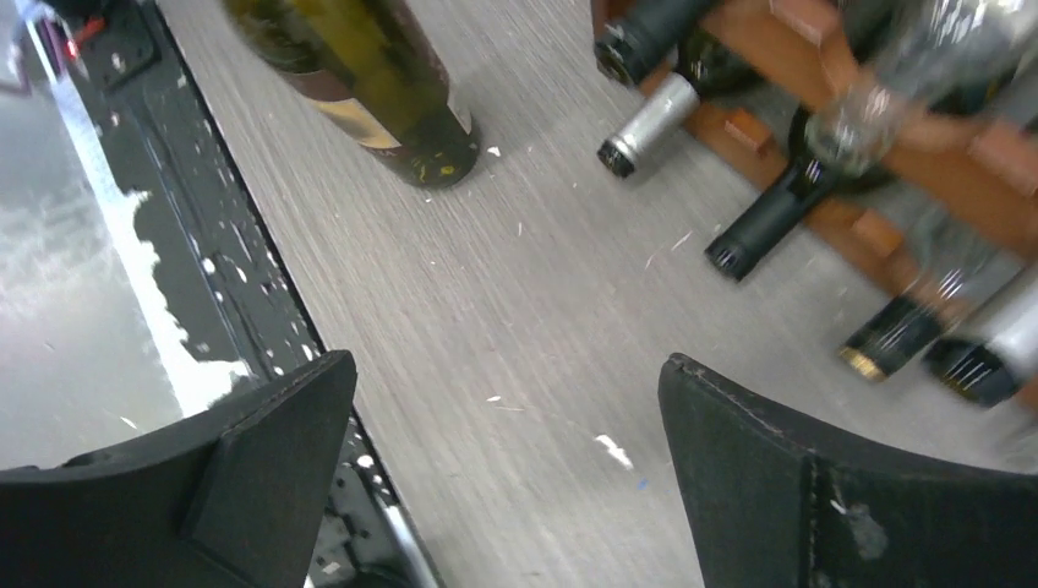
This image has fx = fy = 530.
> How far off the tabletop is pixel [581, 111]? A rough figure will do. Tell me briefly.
Its height is 0.00 m.
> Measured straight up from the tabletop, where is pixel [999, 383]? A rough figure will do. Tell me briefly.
It's 0.15 m up.
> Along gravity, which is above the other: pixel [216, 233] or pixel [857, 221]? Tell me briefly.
It's pixel [857, 221].
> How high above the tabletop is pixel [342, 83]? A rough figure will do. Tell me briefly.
Its height is 0.15 m.
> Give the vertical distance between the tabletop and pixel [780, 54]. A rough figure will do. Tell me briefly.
It's 0.14 m up.
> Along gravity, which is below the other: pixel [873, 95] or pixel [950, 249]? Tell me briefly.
It's pixel [950, 249].
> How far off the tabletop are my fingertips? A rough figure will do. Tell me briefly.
The tips are 0.22 m up.
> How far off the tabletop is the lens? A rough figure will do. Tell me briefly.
It's 0.37 m up.
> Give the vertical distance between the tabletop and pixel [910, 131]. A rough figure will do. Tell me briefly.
Its height is 0.15 m.
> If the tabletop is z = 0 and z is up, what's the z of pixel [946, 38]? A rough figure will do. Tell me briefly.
It's 0.16 m up.
